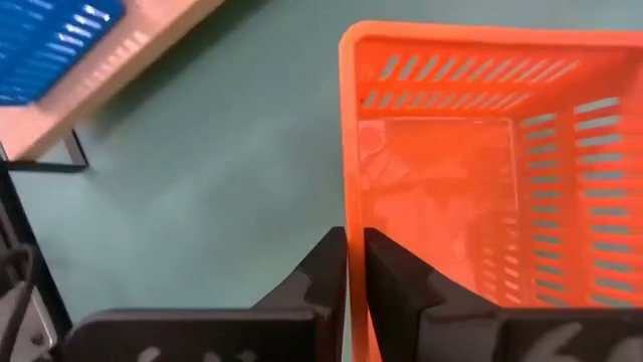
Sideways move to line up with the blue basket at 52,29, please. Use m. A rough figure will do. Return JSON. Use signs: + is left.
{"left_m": 0.14}
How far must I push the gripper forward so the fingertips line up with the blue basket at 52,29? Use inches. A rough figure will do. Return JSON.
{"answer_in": 3}
